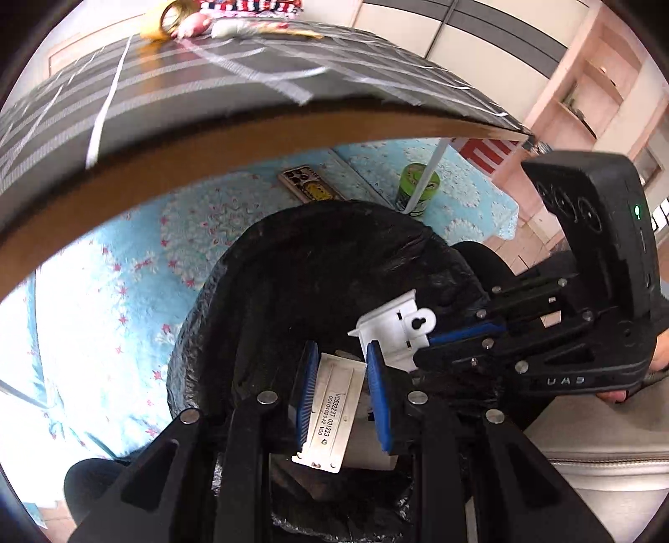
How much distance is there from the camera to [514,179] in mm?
1466

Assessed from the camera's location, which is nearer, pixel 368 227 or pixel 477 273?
pixel 368 227

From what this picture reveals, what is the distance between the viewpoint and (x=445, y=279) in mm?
216

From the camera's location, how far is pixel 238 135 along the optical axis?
4.6 cm

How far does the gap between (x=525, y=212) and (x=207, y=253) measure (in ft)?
6.945

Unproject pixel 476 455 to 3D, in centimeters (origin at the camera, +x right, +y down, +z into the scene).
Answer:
(4.1, 5.1, 5.7)

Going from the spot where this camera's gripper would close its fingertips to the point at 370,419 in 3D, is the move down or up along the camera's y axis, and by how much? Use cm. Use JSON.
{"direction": "down", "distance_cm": 8.3}

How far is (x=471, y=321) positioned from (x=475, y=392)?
9.0 centimetres

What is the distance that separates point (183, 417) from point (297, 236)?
13.0 cm

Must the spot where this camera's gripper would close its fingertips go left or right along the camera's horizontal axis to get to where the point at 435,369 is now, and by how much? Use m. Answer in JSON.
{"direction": "right", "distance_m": 0.059}

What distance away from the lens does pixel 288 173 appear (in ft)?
1.385

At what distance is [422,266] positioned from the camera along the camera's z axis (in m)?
0.216

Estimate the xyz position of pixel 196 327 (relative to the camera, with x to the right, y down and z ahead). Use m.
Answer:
(-0.075, 0.022, 0.117)

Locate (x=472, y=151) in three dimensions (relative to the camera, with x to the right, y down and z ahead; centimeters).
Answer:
(21.9, -22.3, 34.4)

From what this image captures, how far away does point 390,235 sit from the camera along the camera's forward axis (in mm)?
194

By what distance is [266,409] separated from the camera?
7.2 centimetres

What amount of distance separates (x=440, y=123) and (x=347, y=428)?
0.472ft

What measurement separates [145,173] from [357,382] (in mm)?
110

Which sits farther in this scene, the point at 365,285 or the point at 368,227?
the point at 365,285

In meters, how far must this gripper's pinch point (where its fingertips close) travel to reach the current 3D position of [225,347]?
0.066

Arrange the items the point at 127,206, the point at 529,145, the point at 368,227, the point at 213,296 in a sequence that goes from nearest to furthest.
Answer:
the point at 127,206 → the point at 213,296 → the point at 368,227 → the point at 529,145

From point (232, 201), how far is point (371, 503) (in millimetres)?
401

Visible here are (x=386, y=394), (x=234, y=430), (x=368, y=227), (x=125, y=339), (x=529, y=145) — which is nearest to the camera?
(x=234, y=430)

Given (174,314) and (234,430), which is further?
(174,314)

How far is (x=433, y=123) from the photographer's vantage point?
9.0cm

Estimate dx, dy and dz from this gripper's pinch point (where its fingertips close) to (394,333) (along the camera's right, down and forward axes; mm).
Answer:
(36, -3, 35)

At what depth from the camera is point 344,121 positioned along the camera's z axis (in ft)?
0.205
